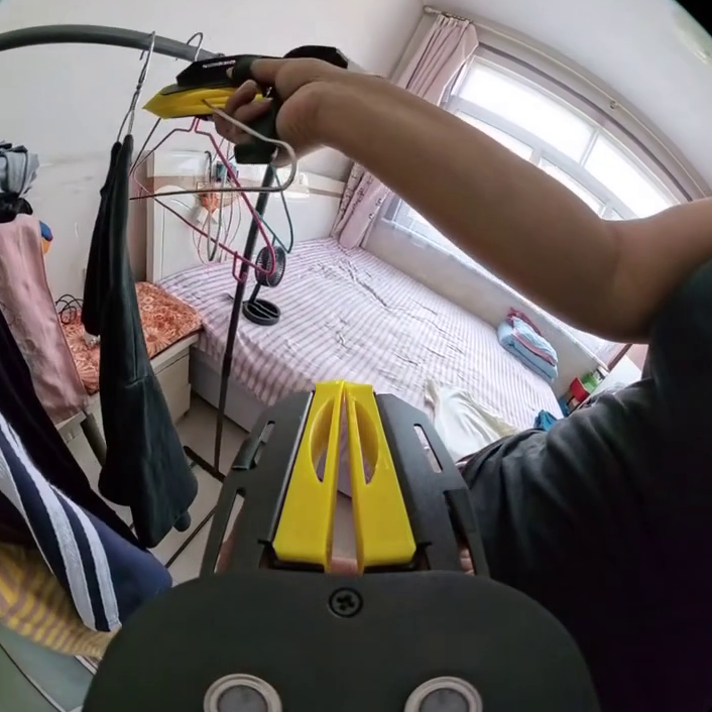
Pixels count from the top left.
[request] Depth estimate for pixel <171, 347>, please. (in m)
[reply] 1.07 m from the camera.
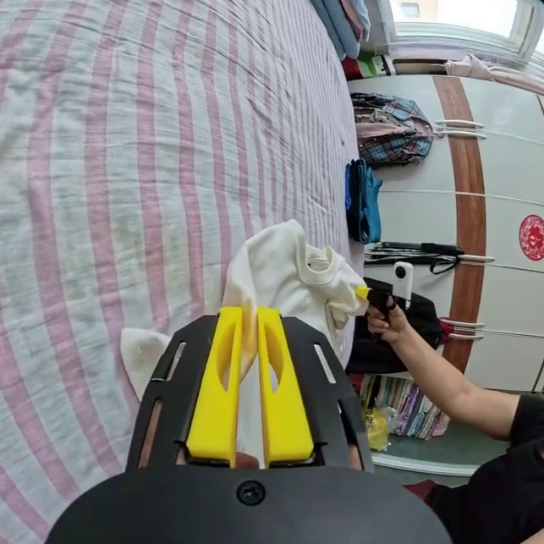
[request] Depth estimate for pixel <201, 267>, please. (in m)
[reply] 0.24 m from the camera.
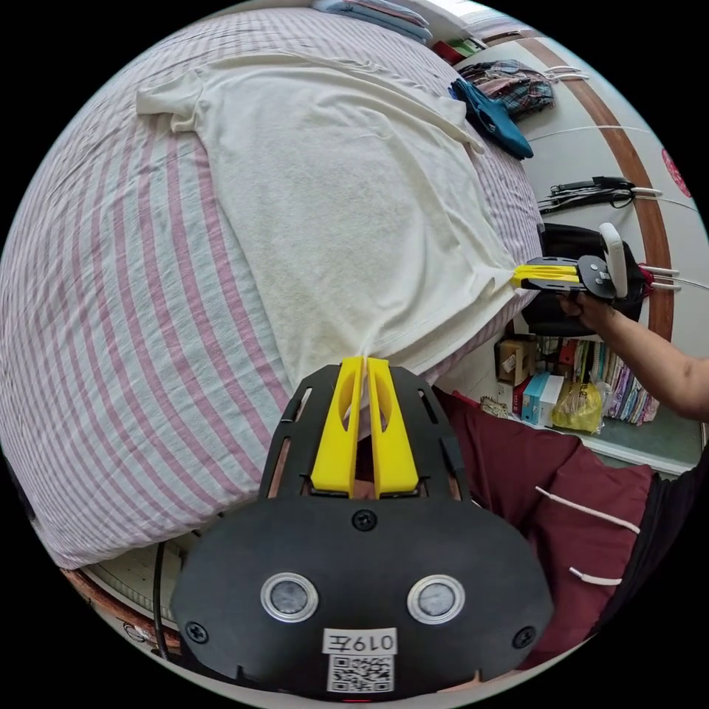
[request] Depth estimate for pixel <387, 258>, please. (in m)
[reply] 0.30 m from the camera.
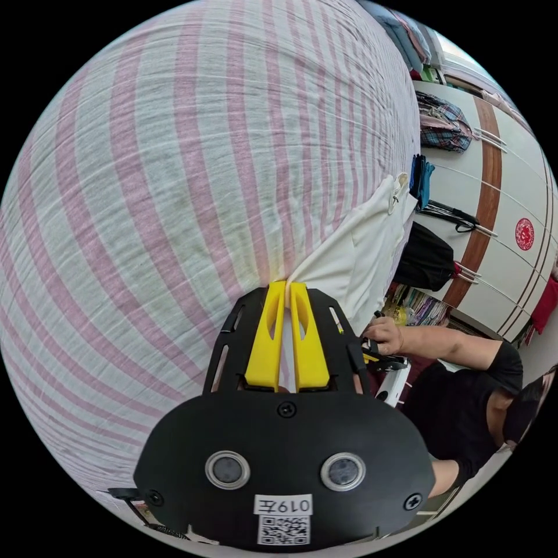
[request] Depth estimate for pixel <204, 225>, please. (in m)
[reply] 0.12 m from the camera.
